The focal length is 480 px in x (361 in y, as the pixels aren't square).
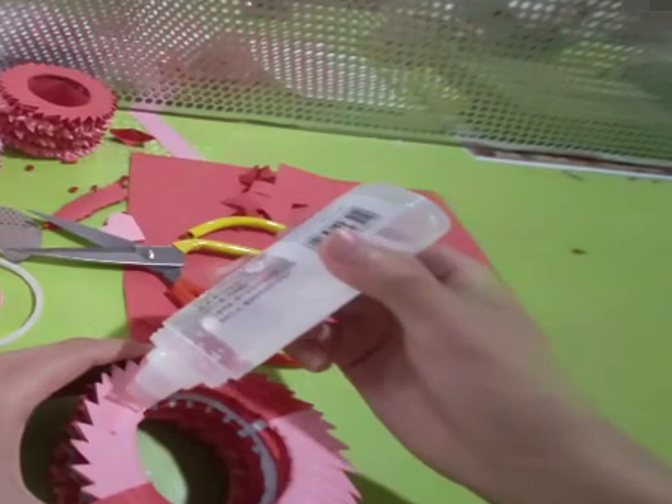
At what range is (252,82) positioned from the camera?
617 mm

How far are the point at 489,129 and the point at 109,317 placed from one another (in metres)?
0.619

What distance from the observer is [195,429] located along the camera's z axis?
0.828 ft

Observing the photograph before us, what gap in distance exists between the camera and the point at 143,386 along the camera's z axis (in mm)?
184

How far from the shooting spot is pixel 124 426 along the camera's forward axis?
0.589 feet

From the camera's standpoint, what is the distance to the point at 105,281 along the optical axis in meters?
0.299

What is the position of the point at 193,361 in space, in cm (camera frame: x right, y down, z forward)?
(-4.7, 5.7, 19.1)

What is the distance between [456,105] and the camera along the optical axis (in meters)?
0.786

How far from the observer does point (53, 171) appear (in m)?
0.365

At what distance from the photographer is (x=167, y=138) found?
48.4 centimetres

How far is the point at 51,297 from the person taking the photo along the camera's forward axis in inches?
10.58

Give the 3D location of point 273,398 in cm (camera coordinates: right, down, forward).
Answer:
(-2.3, 8.5, 23.2)

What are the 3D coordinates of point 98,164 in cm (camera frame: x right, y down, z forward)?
(-18.4, -10.6, 39.8)
